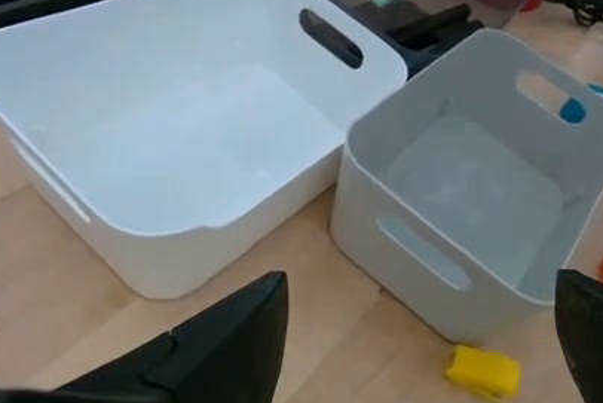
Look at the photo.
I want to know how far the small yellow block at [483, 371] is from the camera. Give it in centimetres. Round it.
About 26cm.

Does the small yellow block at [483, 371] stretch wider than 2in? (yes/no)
No

